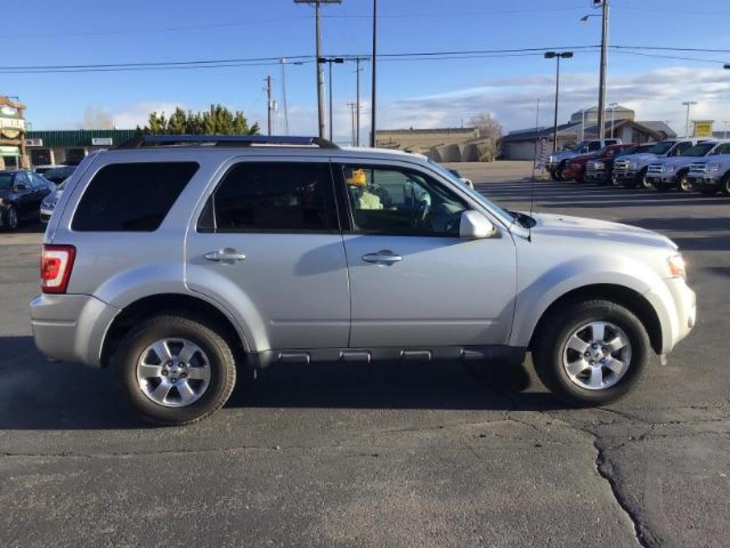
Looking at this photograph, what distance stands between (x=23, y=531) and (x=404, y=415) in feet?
7.97

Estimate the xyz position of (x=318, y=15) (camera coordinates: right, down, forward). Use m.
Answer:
(-2.90, -15.97, 40.38)

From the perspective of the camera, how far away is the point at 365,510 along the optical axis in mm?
3381

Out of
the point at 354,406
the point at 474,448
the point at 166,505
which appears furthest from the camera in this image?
the point at 354,406

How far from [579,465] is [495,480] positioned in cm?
55

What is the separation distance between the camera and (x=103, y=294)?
4277 mm

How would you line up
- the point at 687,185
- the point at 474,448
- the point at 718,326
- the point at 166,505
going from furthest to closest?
the point at 687,185
the point at 718,326
the point at 474,448
the point at 166,505

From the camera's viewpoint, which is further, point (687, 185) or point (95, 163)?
point (687, 185)

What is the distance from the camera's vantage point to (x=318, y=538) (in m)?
3.14

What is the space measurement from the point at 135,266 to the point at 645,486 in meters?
3.35

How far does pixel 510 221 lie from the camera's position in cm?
462

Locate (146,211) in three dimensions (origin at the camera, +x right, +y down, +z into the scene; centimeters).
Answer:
(-146, -42, 437)

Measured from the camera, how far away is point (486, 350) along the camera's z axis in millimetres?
4578

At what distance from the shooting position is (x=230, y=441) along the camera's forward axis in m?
4.25

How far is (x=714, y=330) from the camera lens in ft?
21.7

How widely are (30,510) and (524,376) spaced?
3650mm

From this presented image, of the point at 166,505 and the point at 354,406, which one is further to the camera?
the point at 354,406

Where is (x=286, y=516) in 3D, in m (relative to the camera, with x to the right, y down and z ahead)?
(-0.40, 1.24, 3.34)

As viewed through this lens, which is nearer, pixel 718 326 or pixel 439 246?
pixel 439 246

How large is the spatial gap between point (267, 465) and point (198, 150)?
7.02 ft

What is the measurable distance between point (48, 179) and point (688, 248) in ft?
64.0

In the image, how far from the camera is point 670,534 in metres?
3.10

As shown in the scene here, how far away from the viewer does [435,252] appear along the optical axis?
4.38 meters
